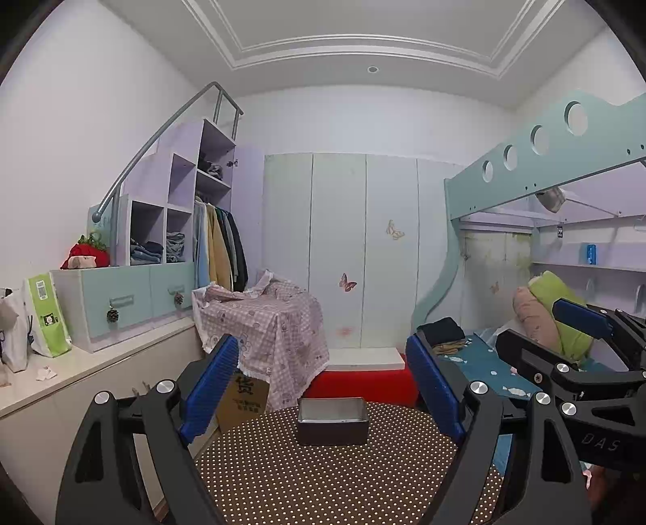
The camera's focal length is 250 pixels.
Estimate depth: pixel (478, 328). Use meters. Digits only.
1.730
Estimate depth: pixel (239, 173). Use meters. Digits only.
1.749
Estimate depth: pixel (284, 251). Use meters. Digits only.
1.839
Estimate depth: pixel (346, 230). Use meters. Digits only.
1.801
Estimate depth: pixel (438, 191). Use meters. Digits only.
1.718
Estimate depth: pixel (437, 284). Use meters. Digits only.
1.740
